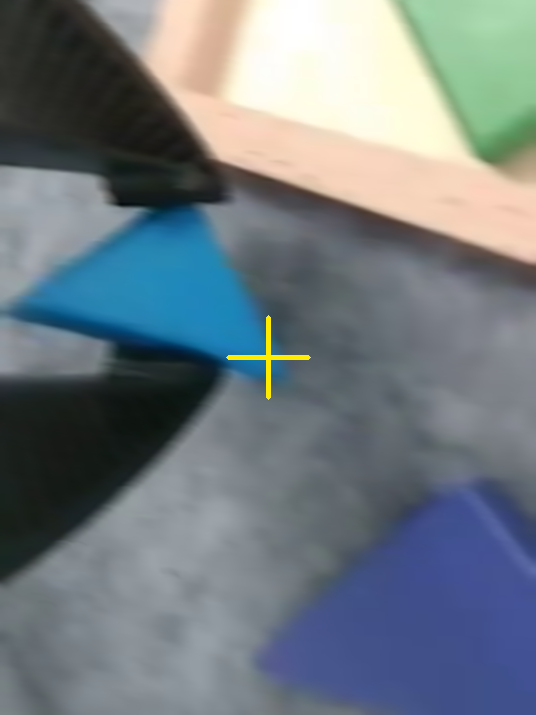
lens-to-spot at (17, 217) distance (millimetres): 162
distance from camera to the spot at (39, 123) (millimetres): 87
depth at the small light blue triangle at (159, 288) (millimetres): 116
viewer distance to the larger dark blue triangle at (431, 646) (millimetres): 105
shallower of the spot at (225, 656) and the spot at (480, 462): spot at (480, 462)
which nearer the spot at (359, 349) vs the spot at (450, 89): spot at (450, 89)
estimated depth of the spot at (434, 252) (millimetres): 113
